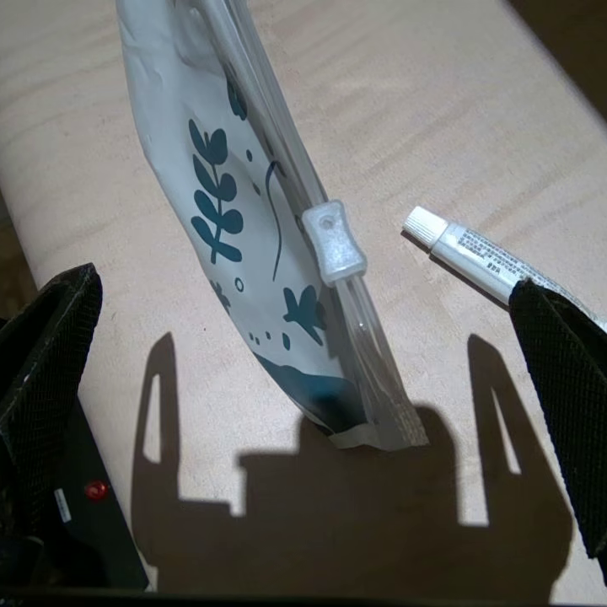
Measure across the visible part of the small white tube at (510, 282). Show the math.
Physical span ≈ 1.6 cm
Edges: (498, 303), (524, 262)
Apparent span = sqrt((524 - 498)^2 + (303 - 262)^2) = 49 px
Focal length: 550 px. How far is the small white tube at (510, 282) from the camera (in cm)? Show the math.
Depth = focal length * physical span / apparent span = 550 * 1.6 / 49 = 18.0 cm
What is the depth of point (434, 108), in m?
0.206
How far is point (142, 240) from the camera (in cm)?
20.5
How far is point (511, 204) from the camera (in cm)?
19.1
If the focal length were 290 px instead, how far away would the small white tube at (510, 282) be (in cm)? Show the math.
Depth = focal length * physical span / apparent span = 290 * 1.6 / 49 = 9.5 cm
